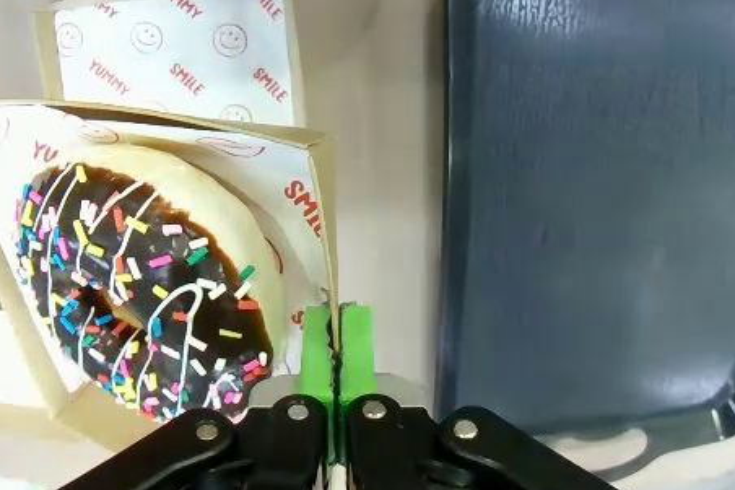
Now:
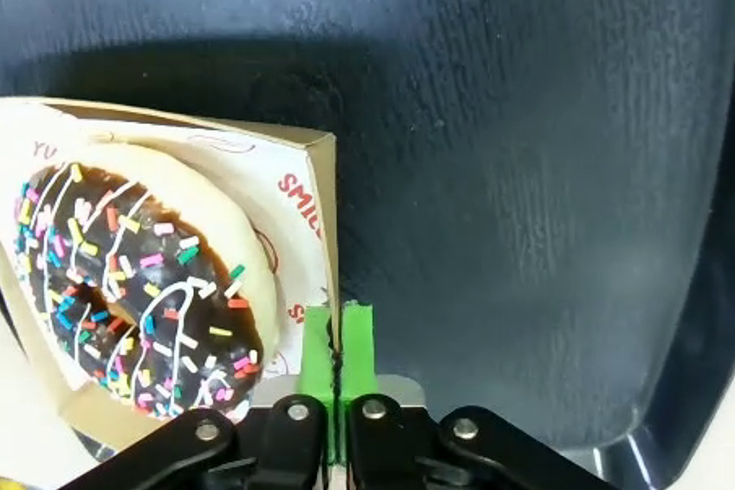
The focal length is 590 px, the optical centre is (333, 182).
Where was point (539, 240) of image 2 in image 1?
[716, 306]
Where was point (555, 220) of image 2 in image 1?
[724, 297]
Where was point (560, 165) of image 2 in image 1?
[732, 274]
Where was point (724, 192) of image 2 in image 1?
out of view
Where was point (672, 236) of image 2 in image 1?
out of view
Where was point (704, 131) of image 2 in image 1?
out of view
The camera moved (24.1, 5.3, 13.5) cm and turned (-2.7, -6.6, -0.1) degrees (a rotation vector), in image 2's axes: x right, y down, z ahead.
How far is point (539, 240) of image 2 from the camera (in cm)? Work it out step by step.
In image 1: (716, 306)
Lens distortion: too large to triangulate
Estimated depth ≈ 18.3 cm
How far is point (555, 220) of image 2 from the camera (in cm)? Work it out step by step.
In image 1: (724, 297)
Lens distortion: too large to triangulate
Estimated depth ≈ 17.9 cm
